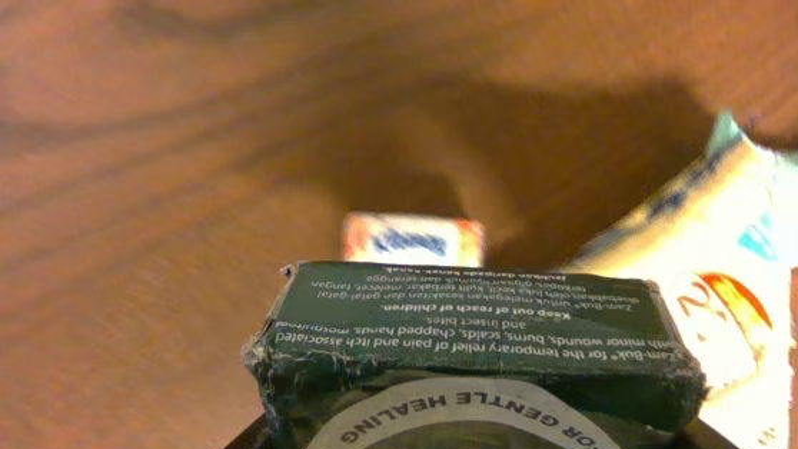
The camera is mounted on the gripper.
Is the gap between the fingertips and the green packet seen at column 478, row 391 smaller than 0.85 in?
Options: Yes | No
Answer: No
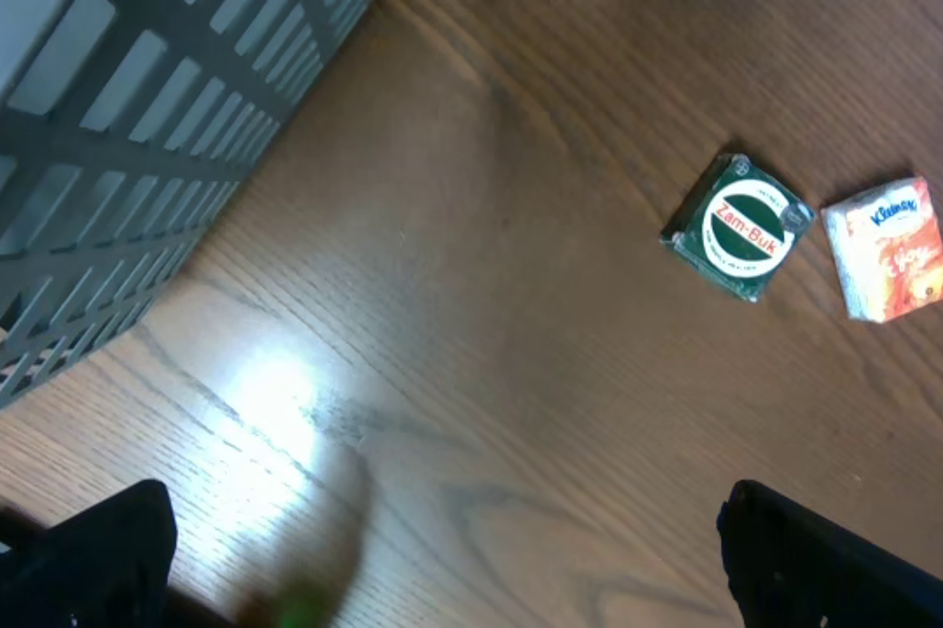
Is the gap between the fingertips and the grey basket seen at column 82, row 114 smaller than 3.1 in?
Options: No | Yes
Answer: No
